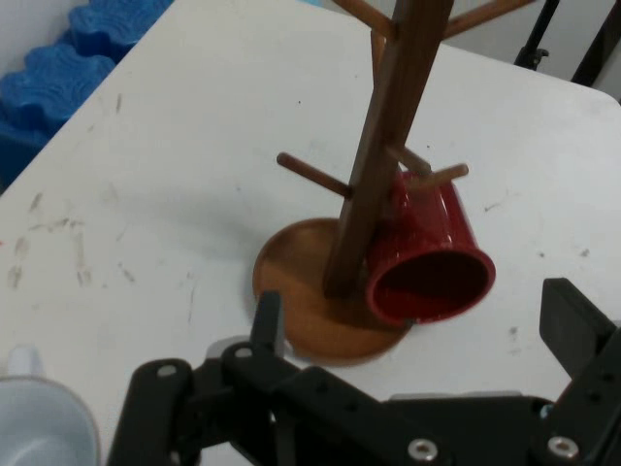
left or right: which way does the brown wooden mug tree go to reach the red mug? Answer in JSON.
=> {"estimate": "right"}
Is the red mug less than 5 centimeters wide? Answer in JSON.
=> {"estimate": false}
